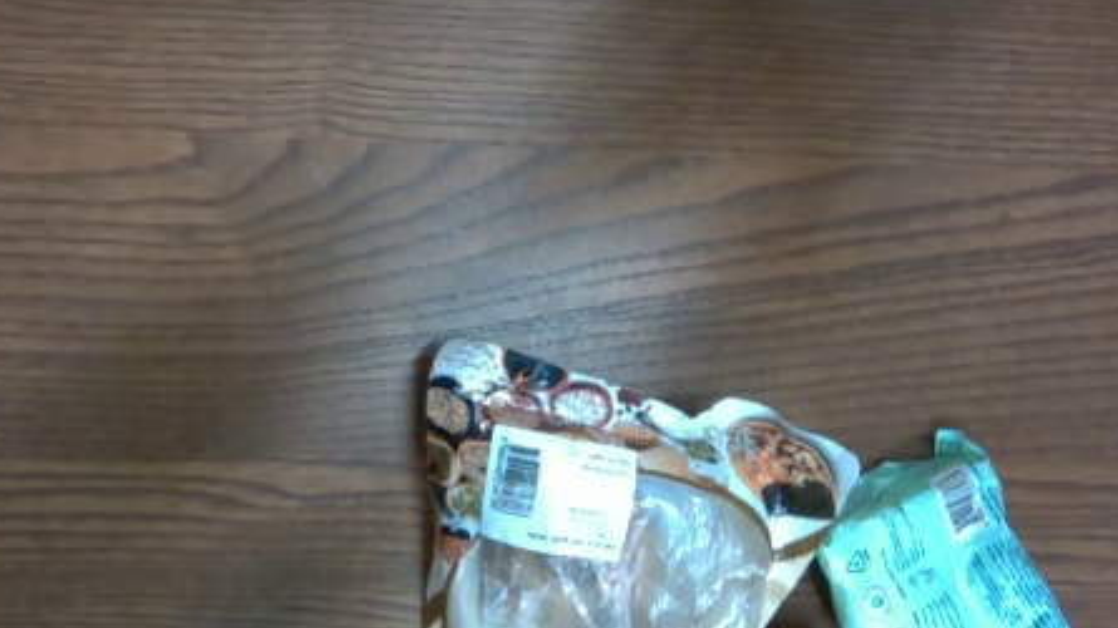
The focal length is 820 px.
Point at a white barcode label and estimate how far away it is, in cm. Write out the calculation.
Position in the image: (561, 481)
Edges: (489, 481), (632, 509)
Span in pixels = √((632 − 489)² + (509 − 481)²) = 146 px
Physical span ≈ 4.8 cm
Depth = focal length × physical span / span in pixels = 820 × 4.8 / 146 = 27.0 cm
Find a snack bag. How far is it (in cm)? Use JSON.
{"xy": [940, 594], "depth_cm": 31.2}
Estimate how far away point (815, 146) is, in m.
0.32
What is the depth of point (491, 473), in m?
0.27
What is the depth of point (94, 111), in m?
0.30
